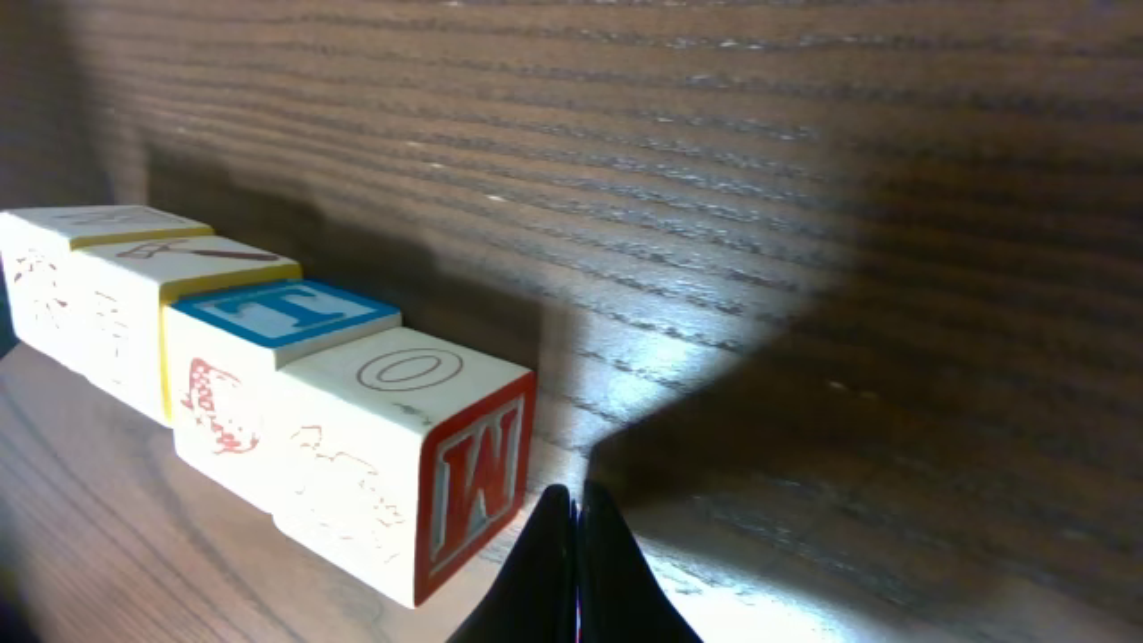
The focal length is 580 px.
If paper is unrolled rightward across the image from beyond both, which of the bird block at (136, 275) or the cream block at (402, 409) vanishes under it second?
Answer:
The cream block.
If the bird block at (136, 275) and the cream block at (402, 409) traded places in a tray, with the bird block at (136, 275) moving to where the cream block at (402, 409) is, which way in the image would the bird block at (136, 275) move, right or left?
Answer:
Right.
